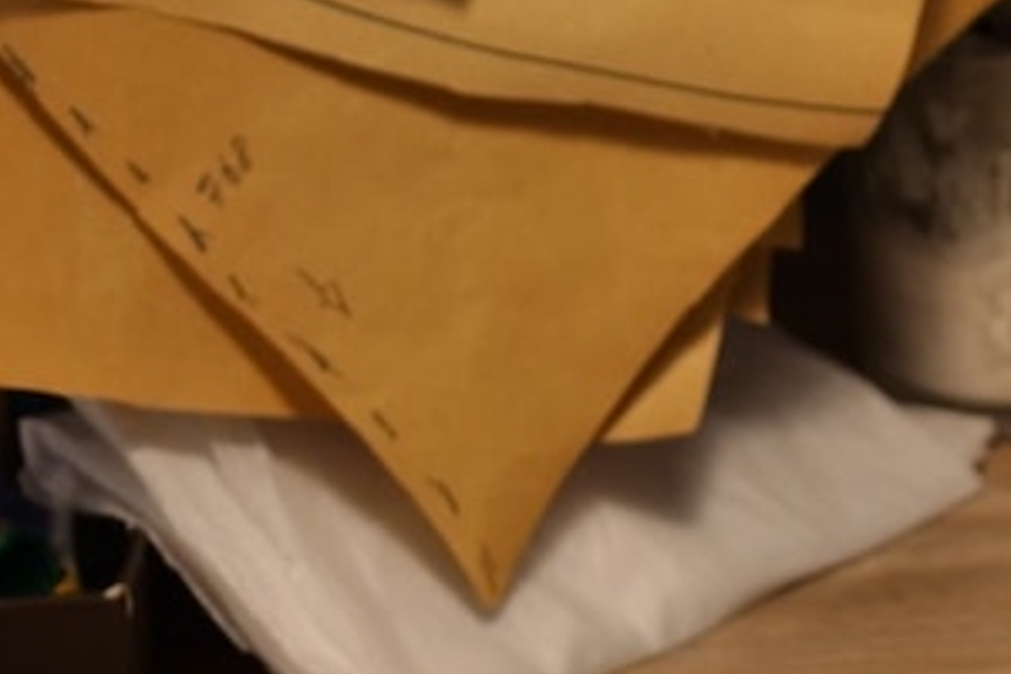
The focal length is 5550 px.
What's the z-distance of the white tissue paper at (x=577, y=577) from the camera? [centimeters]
Somewhere near 143.0 centimeters.
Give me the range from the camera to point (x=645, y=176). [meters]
About 1.394 meters.
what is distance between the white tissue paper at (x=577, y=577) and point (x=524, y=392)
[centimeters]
5.9 centimeters
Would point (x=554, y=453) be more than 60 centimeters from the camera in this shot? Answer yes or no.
Yes
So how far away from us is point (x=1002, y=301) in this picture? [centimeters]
That's 149.2 centimeters.
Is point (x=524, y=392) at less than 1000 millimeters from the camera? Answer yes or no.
No
